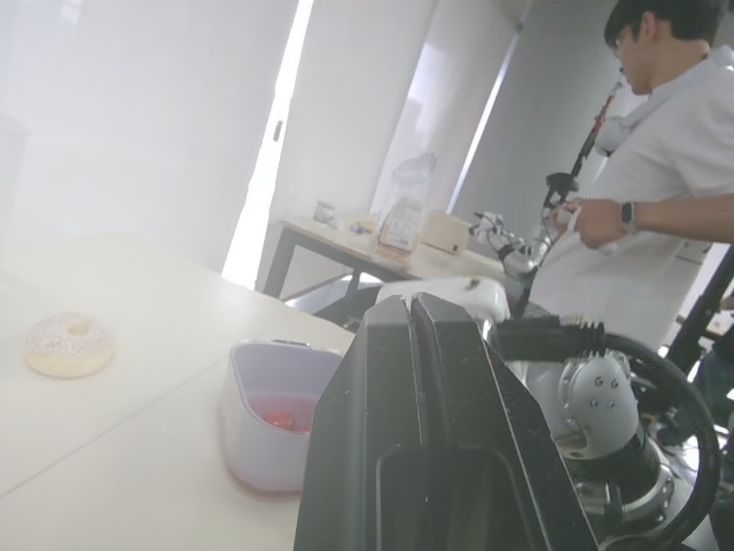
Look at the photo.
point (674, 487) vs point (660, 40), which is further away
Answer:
point (660, 40)
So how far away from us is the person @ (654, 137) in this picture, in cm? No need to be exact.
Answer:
90 centimetres
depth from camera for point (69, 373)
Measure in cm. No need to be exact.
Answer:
42 centimetres
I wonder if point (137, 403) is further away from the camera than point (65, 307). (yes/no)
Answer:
no
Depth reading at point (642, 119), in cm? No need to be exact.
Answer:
94 centimetres
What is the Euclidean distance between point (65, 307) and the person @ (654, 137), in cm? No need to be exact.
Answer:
106 centimetres
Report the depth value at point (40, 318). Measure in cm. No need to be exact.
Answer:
49 centimetres
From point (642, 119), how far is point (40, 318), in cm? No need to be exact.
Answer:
111 centimetres
